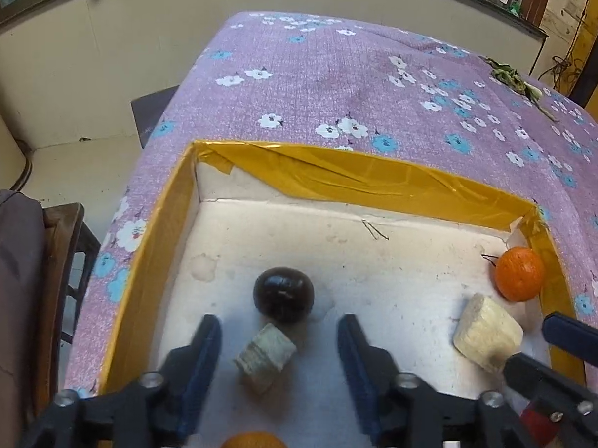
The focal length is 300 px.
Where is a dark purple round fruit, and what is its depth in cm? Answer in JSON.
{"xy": [283, 294], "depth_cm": 12.8}
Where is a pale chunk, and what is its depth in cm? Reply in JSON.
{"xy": [489, 336], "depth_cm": 11.6}
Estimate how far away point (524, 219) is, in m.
0.16
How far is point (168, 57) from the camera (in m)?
1.01
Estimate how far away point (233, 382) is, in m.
0.12
